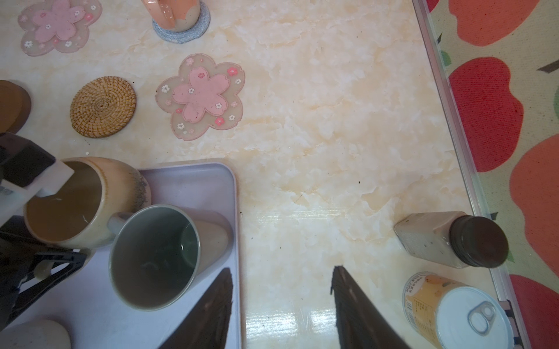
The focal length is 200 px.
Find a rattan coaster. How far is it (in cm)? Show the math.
Pixel: (103, 103)
Edge pixels: (70, 107), (135, 107)
Size in pixels = 135 - 70 = 65 px
Real size: about 11.0 cm
Distance from the camera = focal length * real size / size in pixels = 200 * 11.0 / 65 = 33.8 cm
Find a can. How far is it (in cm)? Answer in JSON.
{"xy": [458, 318], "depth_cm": 20.1}
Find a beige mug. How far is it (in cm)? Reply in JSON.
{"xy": [175, 15], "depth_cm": 32.2}
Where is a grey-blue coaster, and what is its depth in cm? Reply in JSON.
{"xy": [183, 37], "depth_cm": 36.0}
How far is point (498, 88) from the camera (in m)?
0.304
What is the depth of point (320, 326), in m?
0.254
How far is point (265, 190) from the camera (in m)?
0.297
